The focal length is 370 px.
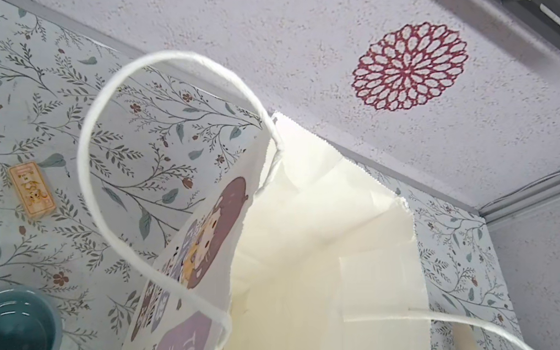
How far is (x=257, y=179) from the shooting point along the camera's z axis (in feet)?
0.67

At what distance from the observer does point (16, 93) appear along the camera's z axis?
411mm

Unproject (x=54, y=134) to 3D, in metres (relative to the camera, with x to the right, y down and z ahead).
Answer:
(-0.279, -0.048, 0.417)

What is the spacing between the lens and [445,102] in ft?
2.33

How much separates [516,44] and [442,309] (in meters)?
0.41

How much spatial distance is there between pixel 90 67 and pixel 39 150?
14.9 cm

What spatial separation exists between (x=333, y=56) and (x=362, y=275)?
0.43m

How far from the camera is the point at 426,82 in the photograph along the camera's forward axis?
0.67 meters

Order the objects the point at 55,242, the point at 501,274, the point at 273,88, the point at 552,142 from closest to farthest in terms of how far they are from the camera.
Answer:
1. the point at 55,242
2. the point at 273,88
3. the point at 552,142
4. the point at 501,274

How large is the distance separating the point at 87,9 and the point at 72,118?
0.19 m

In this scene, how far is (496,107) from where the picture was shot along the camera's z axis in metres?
0.72

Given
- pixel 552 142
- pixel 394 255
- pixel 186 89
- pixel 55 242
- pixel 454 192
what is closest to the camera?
pixel 394 255

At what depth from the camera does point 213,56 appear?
603 millimetres

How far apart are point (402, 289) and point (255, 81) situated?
1.552ft

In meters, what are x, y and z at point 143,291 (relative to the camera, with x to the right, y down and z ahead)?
(-0.158, 0.125, 0.398)

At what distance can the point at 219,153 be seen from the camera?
56.0cm

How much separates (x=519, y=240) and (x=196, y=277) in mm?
913

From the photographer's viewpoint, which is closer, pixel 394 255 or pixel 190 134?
pixel 394 255

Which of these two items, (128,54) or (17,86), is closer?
(17,86)

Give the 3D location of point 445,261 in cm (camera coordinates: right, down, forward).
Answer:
(30.9, 15.9, 77.2)

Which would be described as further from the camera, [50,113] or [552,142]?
[552,142]

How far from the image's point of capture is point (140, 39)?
0.57 m

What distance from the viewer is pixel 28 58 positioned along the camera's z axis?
1.452 feet
